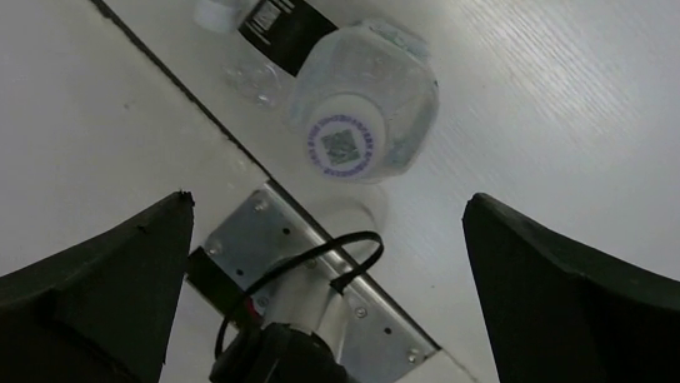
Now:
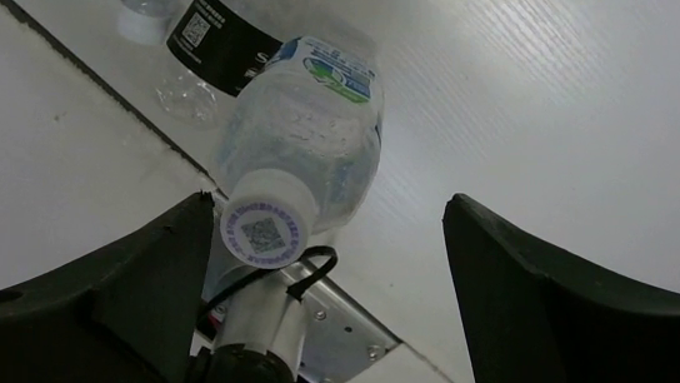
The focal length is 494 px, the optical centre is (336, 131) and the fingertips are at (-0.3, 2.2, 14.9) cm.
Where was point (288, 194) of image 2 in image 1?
[365, 110]
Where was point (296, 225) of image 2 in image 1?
[371, 137]
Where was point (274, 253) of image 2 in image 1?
[349, 165]
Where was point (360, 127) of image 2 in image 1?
[422, 76]
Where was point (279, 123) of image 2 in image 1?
[353, 65]
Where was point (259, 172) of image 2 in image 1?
[337, 96]
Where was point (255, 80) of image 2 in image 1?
[330, 36]
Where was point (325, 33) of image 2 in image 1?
[383, 21]
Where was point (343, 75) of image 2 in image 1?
[403, 44]
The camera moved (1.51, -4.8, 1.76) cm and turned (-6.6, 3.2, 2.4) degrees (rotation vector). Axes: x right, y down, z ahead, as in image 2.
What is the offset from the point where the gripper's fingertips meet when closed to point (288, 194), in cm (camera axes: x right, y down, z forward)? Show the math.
In image 1: (365, 110)
Lens distortion: small
With the camera's turn undone = (365, 110) rotated by (6.6, -3.2, -2.4) degrees = (335, 52)
Disparity in y = 52 − 194 = -142 px
Pixels from centre = 52 − 131 = -79 px
Depth = (focal length × move down − pixels from centre × move ahead) ÷ disparity = (494 × (-4.8) − (-79) × 1.76) ÷ (-142) = (-2371.2 − (-139.04)) ÷ (-142) = -2232.16 ÷ (-142) = 15.7 cm
Right of the camera = (x − centre x) × depth ÷ focal length = (288 − 336) × 15.7 ÷ 494 = -1.5 cm
Down from the camera = (y − centre y) × depth ÷ focal length = (194 − 131) × 15.7 ÷ 494 = 2.0 cm
Offset = (right, down, depth) − fingertips = (-1.5, 2.0, 15.7) − (-0.3, 2.2, 14.9) = (-1.2, -0.2, 0.8) cm
If I closed now, would that point be between the fingertips? maybe
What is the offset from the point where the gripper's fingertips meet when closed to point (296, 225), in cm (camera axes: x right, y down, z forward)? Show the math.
In image 1: (371, 137)
Lens distortion: small
With the camera's turn undone = (371, 137) rotated by (6.6, -3.2, -2.4) degrees = (342, 79)
Disparity in y = 79 − 225 = -146 px
Pixels from centre = 79 − 131 = -52 px
Depth = (focal length × move down − pixels from centre × move ahead) ÷ disparity = (494 × (-4.8) − (-52) × 1.76) ÷ (-146) = (-2371.2 − (-91.52)) ÷ (-146) = -2279.68 ÷ (-146) = 15.6 cm
Right of the camera = (x − centre x) × depth ÷ focal length = (296 − 336) × 15.6 ÷ 494 = -1.3 cm
Down from the camera = (y − centre y) × depth ÷ focal length = (225 − 131) × 15.6 ÷ 494 = 3.0 cm
Offset = (right, down, depth) − fingertips = (-1.3, 3.0, 15.6) − (-0.3, 2.2, 14.9) = (-1.0, 0.8, 0.7) cm
If I closed now, would that point be between the fingertips? maybe
